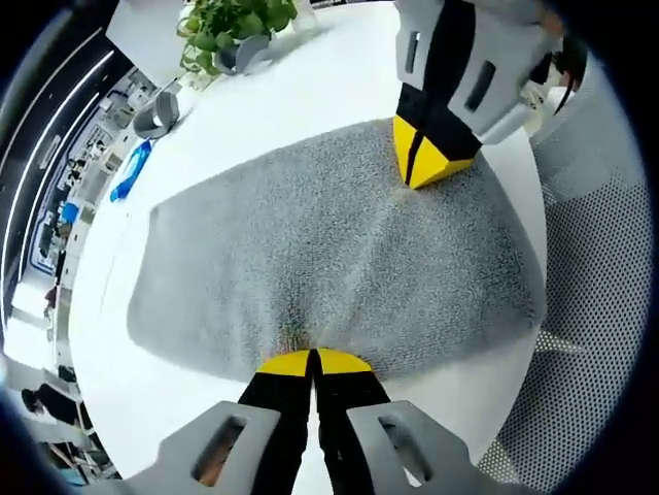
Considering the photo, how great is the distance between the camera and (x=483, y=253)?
0.10 metres

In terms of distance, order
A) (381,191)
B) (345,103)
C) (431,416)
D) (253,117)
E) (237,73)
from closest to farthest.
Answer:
(431,416)
(381,191)
(345,103)
(253,117)
(237,73)

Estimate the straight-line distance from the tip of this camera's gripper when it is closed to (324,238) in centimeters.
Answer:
5.9

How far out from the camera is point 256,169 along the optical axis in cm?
17.7

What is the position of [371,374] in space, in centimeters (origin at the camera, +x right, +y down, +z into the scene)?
(2.0, 5.0, 7.6)

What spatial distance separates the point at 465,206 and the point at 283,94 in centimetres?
27.5

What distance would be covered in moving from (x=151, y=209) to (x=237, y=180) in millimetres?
200

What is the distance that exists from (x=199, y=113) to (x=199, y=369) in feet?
1.55

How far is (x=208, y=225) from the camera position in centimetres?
17.1

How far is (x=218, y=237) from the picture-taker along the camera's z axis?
0.16m

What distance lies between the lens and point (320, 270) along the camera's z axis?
0.13m

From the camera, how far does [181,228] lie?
0.18 meters

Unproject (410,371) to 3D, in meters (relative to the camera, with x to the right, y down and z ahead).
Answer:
(0.048, 0.065, 0.098)

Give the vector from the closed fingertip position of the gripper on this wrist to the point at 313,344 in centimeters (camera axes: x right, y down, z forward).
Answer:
(-0.2, 0.3, -0.7)

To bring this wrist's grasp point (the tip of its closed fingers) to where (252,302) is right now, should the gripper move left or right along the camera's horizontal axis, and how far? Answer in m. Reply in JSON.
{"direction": "left", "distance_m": 0.043}

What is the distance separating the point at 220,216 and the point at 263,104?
0.644ft

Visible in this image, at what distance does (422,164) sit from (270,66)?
43.9 centimetres

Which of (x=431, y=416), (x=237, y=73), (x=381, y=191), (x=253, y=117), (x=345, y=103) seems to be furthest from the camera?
(x=237, y=73)

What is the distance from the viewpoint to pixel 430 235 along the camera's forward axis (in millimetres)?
117

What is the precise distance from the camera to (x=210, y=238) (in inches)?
6.47

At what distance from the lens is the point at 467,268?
104 mm

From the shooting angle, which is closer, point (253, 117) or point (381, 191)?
point (381, 191)

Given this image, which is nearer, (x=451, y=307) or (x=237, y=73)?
(x=451, y=307)

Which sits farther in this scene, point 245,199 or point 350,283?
point 245,199

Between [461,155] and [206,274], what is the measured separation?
194mm

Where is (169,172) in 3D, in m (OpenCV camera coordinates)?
(-0.253, -0.130, 0.279)

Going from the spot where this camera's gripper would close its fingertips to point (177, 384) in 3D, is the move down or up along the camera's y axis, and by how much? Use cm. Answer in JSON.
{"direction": "down", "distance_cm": 7.5}
